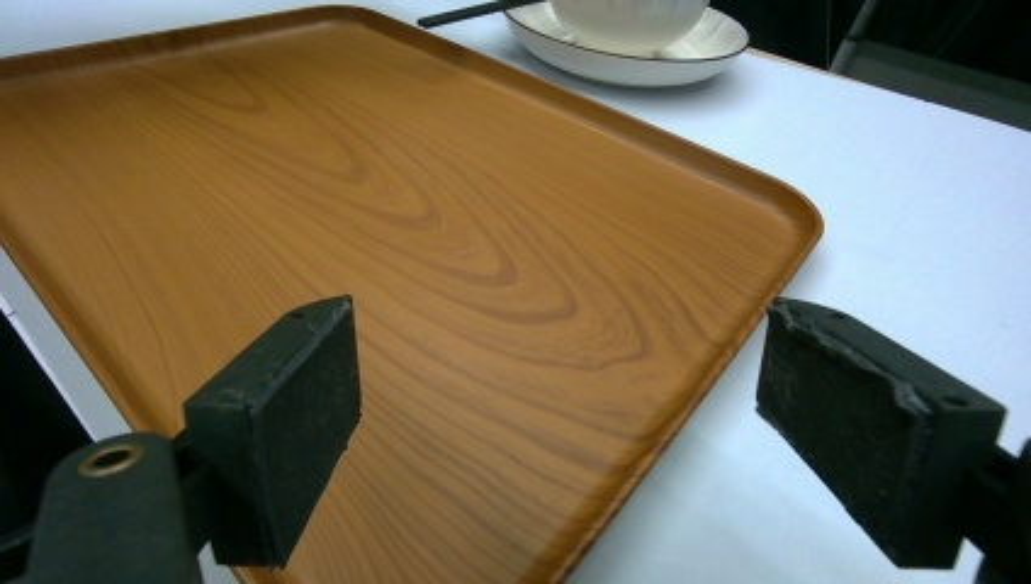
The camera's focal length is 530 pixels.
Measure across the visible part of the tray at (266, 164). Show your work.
Physical size ≈ 26.1 cm
Opposite edges: (37, 294), (776, 294)
Apparent size = 776 - 37 = 739 px
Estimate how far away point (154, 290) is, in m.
0.183
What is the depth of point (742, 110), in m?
0.351
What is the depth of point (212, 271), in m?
0.192
